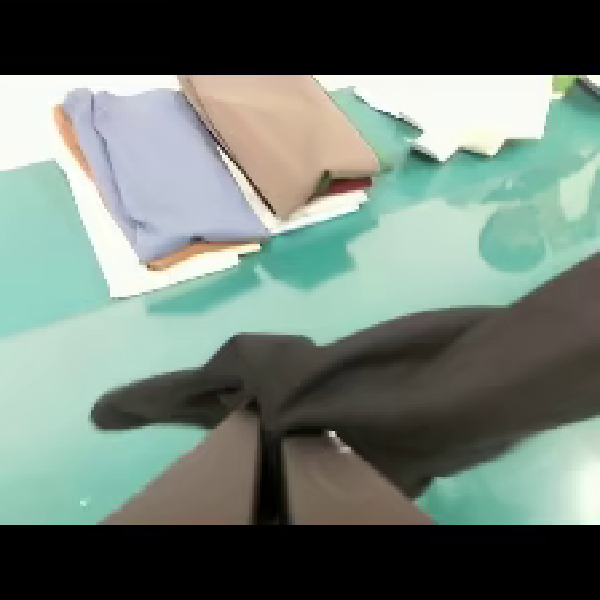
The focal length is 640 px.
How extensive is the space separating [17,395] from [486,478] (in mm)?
524

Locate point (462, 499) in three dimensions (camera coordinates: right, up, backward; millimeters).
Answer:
(191, -199, -675)

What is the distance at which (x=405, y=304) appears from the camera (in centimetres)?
84.7

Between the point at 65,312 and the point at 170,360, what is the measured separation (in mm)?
151

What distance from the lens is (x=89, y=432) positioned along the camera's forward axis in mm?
697

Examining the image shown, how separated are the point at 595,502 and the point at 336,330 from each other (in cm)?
34.4

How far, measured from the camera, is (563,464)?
0.711 m

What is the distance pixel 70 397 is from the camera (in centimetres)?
72.4

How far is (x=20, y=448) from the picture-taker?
2.229 feet

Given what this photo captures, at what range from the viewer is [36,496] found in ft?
2.122

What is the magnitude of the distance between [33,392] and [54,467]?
0.331 feet

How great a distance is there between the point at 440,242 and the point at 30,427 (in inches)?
23.48

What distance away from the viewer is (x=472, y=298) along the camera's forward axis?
861 millimetres

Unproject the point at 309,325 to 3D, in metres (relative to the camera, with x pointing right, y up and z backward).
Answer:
(0.037, -0.019, -0.812)

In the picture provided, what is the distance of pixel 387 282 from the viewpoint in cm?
87.0

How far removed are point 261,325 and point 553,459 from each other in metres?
0.370

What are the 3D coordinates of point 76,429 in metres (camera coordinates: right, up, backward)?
(-0.220, -0.130, -0.698)

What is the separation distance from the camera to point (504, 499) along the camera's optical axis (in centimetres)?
67.9
